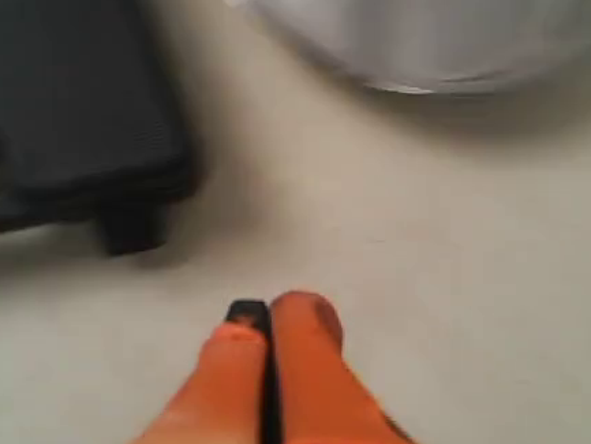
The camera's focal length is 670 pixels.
<question>Could you estimate how far the spot at (442, 283) is from the camera? Tell me briefly.</question>
<answer>Depth: 0.333 meters.</answer>
<question>Could you estimate how far the spot at (406, 399) is from the camera? Tell me briefly.</question>
<answer>Depth: 0.319 meters.</answer>
<question>Could you estimate how far the spot at (26, 70) is from the camera? Tell me briefly.</question>
<answer>Depth: 0.296 meters.</answer>
